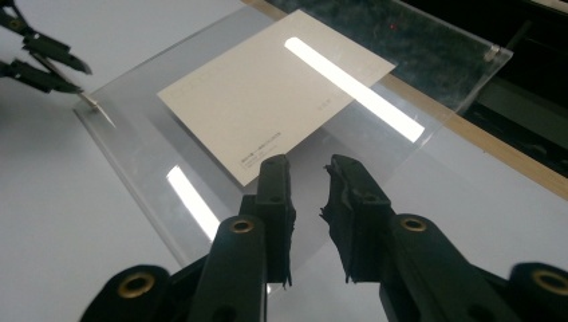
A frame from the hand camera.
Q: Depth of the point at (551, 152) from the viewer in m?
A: 1.435
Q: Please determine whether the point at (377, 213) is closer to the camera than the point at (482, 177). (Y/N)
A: Y
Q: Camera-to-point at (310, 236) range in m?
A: 0.217
